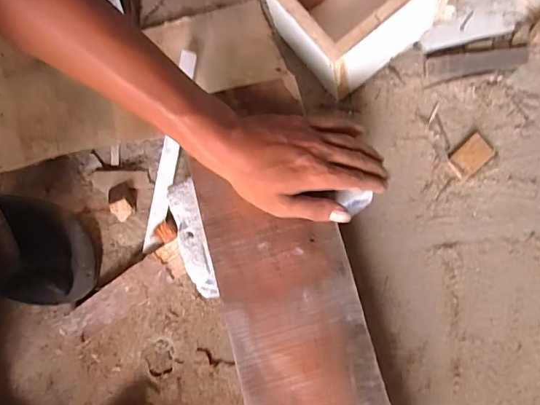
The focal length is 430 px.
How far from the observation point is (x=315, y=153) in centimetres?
37.7

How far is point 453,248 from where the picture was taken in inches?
18.30

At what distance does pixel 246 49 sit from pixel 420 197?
280mm

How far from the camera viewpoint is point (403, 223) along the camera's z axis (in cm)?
47.7

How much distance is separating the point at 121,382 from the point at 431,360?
33.2 cm

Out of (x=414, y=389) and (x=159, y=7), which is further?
(x=159, y=7)

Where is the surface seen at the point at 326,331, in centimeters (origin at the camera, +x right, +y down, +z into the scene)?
(4.9, 11.3, 36.4)

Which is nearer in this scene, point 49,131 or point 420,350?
point 420,350

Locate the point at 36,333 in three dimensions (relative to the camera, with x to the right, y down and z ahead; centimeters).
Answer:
(-25.4, 14.4, 47.6)

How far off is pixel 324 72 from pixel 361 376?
306 mm

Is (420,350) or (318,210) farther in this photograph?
(420,350)

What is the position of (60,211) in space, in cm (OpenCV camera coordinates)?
(-23.3, 1.1, 49.6)

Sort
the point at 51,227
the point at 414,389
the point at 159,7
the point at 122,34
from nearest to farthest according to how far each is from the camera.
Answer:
the point at 122,34 → the point at 414,389 → the point at 51,227 → the point at 159,7

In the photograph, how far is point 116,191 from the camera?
498 mm

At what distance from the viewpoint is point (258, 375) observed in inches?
14.07

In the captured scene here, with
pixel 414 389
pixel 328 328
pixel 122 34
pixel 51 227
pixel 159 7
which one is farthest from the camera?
pixel 159 7

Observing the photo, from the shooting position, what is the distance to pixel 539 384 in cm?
41.7

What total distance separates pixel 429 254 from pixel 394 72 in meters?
0.231

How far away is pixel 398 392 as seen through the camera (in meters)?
0.429

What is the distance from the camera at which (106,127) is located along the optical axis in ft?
1.689

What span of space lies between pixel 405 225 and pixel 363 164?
11.7 centimetres

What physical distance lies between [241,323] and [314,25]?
0.299 m

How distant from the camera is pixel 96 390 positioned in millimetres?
455
